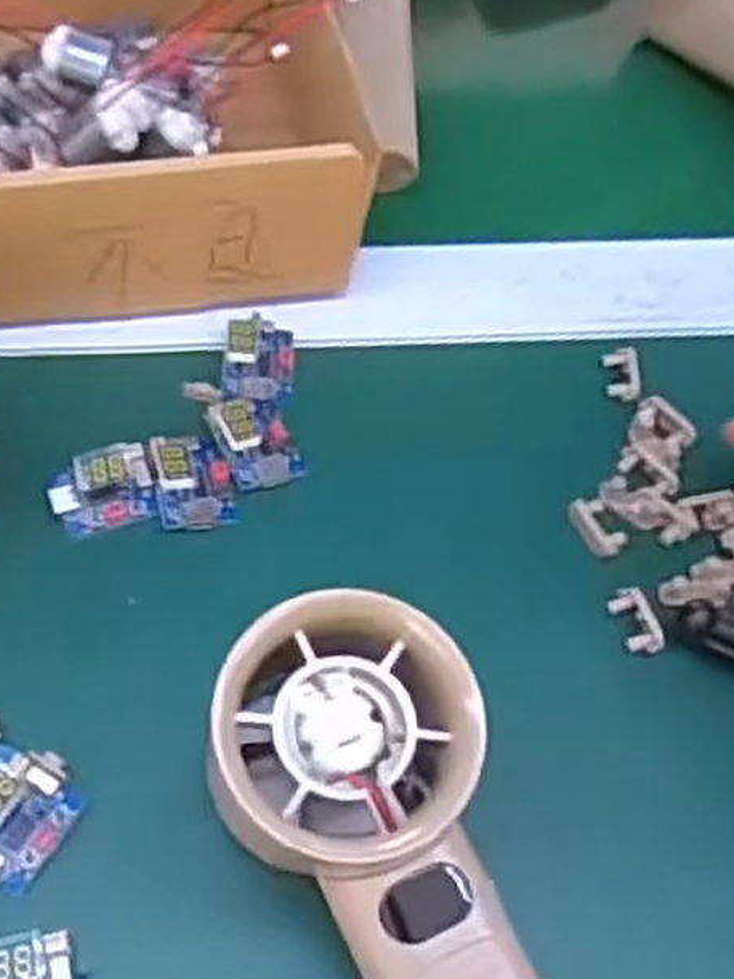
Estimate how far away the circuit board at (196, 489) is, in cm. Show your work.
Edge pixels: (191, 436), (191, 532)
Physical span ≈ 2.8 cm
Apparent span = 532 - 436 = 96 px
Focal length ≈ 1150 px
Distance = focal length × physical span / apparent span = 1150 × 2.8 / 96 = 33.5 cm
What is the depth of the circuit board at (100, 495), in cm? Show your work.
Edge pixels: (49, 506), (152, 475)
Physical span ≈ 3.1 cm
Apparent span = √((152 - 49)² + (506 - 475)²) = 108 px
Distance = focal length × physical span / apparent span = 1150 × 3.1 / 108 = 33.0 cm
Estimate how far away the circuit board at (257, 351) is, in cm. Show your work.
Edge pixels: (257, 313), (257, 400)
Physical span ≈ 2.7 cm
Apparent span = 400 - 313 = 87 px
Distance = focal length × physical span / apparent span = 1150 × 2.7 / 87 = 35.7 cm
